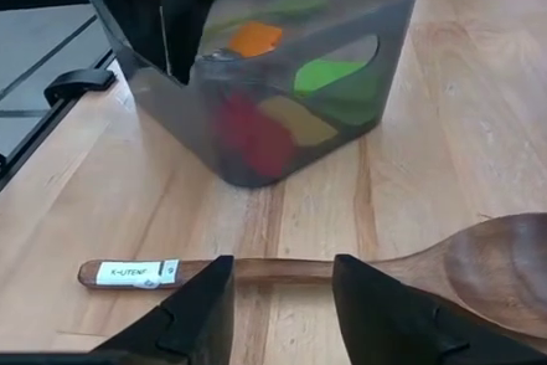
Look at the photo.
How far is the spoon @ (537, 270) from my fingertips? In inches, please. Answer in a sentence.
The gap between the jaw tips and the spoon @ (537, 270) is about 4.1 in.
